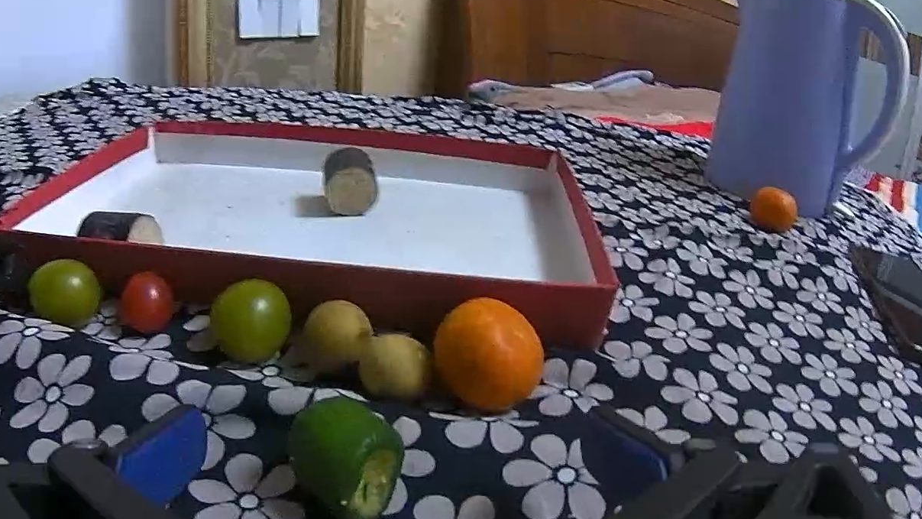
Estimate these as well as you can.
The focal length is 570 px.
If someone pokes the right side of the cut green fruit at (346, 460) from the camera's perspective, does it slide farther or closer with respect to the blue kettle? Farther
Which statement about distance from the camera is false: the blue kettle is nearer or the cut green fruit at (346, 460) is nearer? The blue kettle is nearer
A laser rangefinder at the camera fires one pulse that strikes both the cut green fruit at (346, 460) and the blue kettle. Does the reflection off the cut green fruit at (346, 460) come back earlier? Yes
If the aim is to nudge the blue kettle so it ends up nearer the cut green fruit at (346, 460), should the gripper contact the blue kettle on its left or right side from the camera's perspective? Right
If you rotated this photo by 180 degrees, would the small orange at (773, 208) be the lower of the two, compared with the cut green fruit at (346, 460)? Yes
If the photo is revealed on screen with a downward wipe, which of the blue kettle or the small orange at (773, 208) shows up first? The blue kettle
